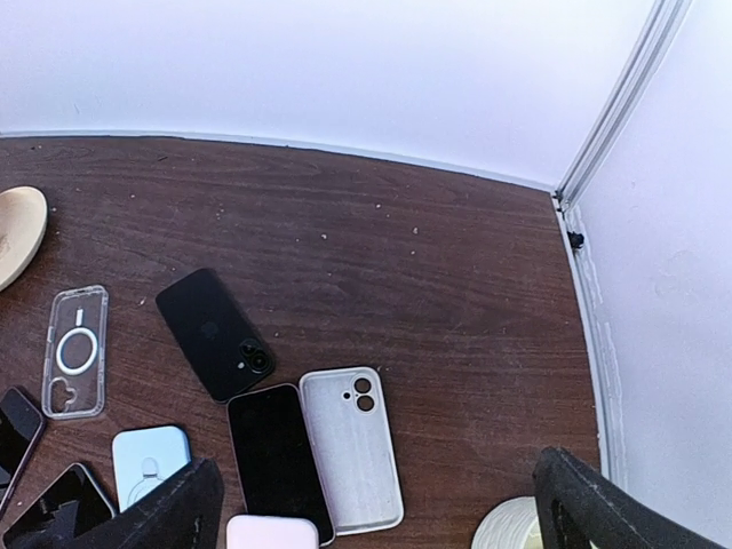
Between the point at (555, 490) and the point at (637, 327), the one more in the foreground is the point at (555, 490).
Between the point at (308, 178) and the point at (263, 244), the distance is 12.4 cm.
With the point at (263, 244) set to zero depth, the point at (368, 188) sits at 7.4 cm.
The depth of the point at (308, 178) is 51.1 cm.
